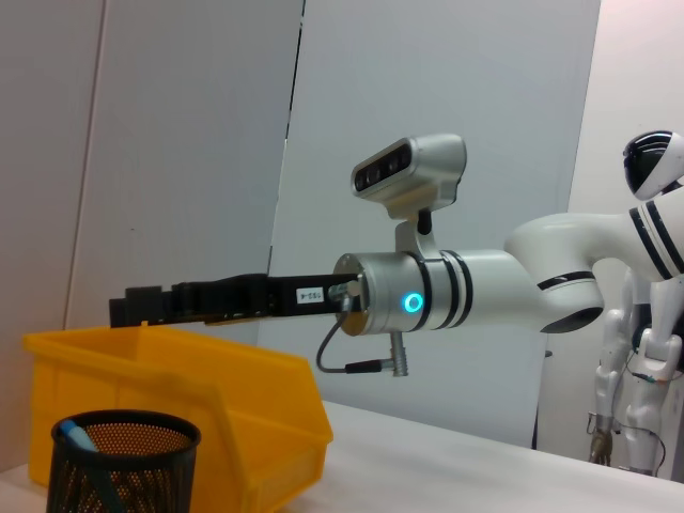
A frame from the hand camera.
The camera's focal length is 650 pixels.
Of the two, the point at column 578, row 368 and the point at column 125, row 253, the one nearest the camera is the point at column 125, row 253.
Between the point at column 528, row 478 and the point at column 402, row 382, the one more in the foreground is the point at column 528, row 478.
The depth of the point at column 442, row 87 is 89.3 centimetres.
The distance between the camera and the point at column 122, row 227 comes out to 63.9 centimetres.
